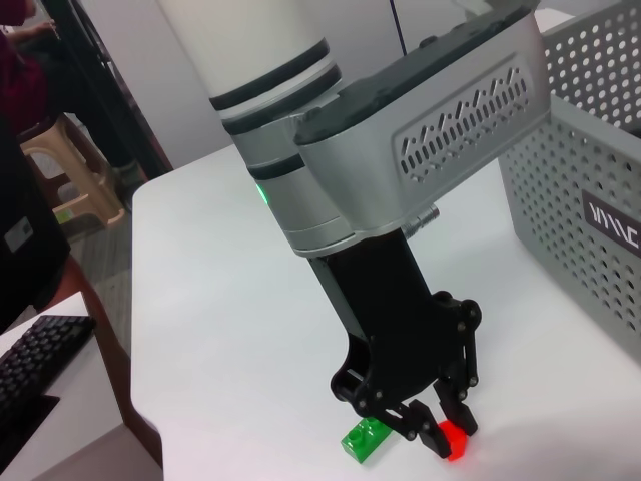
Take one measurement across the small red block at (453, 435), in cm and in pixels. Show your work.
Real span ≈ 2.1 cm
Endpoints: (450, 420), (459, 458)
Span in pixels = √((459 − 450)² + (458 − 420)²) = 39 px
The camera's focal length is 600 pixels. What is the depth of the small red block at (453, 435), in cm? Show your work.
Depth = focal length × real span ÷ span in pixels = 600 × 2.1 ÷ 39 = 32.3 cm
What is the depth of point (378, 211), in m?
0.22
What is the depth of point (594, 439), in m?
0.33
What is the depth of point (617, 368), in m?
0.36
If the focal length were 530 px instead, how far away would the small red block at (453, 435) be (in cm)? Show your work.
Depth = focal length × real span ÷ span in pixels = 530 × 2.1 ÷ 39 = 28.5 cm
